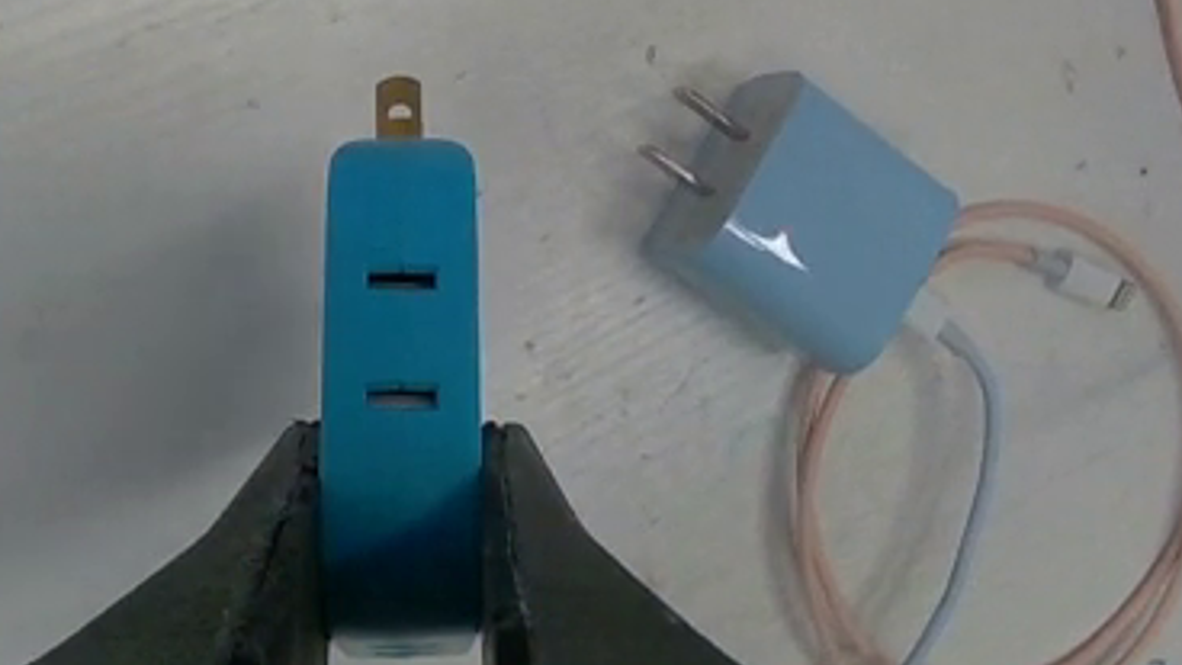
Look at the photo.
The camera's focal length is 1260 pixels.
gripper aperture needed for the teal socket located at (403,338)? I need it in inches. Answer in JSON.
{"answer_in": 0.6}
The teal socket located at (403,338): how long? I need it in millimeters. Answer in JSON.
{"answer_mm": 68}
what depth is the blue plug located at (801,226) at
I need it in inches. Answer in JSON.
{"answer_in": 8.9}
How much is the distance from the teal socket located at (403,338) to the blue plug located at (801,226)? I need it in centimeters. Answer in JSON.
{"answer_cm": 11.8}
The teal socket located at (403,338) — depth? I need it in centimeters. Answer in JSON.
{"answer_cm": 12.8}
